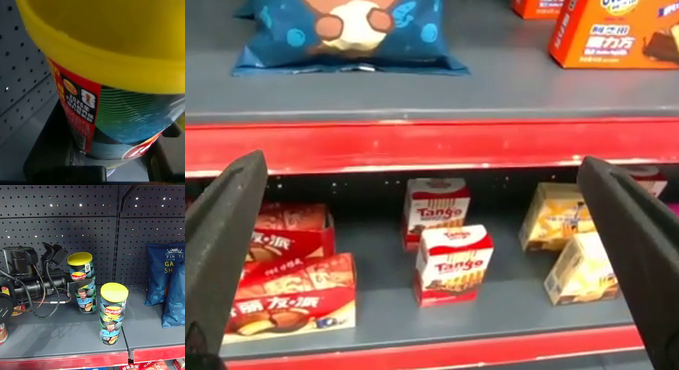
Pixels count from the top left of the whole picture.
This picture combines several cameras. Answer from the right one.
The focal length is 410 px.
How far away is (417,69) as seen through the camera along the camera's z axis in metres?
0.40

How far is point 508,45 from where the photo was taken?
18.52 inches

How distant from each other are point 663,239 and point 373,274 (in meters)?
0.65

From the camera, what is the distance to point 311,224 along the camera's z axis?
1.977 feet

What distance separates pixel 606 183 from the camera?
0.373 feet

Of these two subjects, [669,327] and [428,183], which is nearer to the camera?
[669,327]

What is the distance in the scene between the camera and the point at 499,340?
0.68 metres

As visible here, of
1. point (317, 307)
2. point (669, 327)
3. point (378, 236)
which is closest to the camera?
point (669, 327)

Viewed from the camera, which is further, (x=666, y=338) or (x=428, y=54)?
(x=428, y=54)

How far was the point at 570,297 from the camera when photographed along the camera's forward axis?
28.65 inches

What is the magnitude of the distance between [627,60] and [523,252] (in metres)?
0.44

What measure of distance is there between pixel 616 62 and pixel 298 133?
332mm

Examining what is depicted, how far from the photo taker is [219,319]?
0.09 metres

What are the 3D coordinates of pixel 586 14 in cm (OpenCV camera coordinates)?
(14.5, -16.2, 39.7)

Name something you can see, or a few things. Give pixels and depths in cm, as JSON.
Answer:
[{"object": "cartons", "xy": [455, 264], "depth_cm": 63.7}]

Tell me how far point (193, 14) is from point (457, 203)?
18.52 inches

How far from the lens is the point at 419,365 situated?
675 millimetres

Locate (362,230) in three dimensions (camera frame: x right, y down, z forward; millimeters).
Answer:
(-132, 86, 775)
